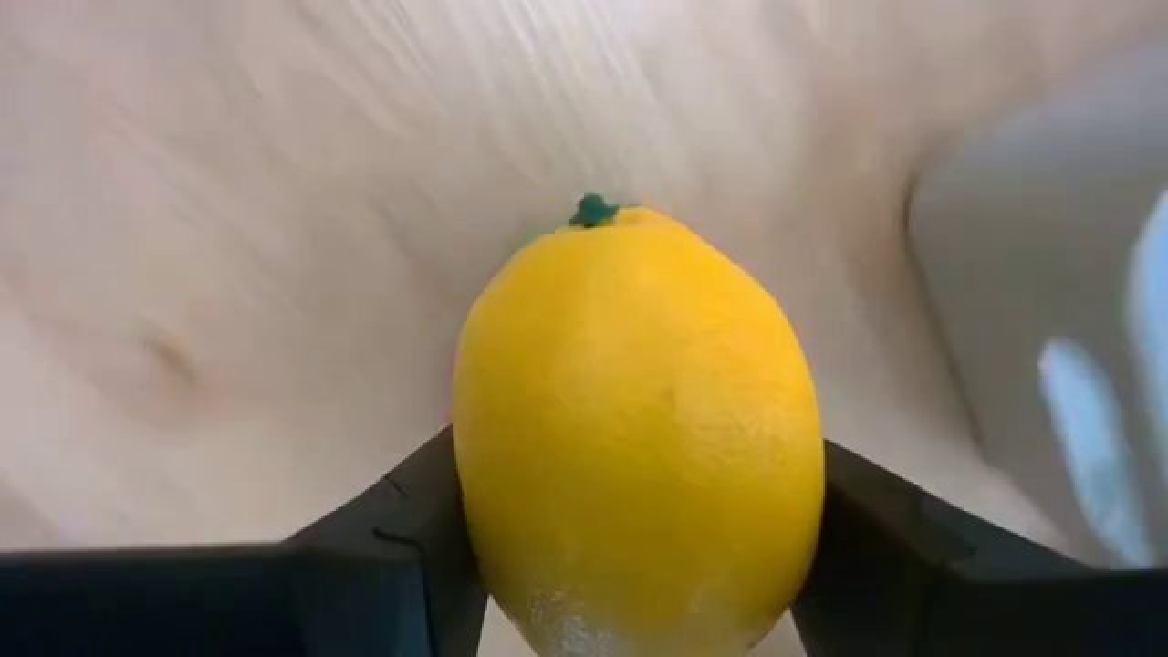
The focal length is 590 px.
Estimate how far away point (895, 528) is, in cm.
6.6
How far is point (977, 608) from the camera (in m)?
0.05
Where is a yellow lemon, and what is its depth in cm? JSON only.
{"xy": [636, 435], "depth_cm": 6.7}
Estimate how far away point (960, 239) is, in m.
0.14
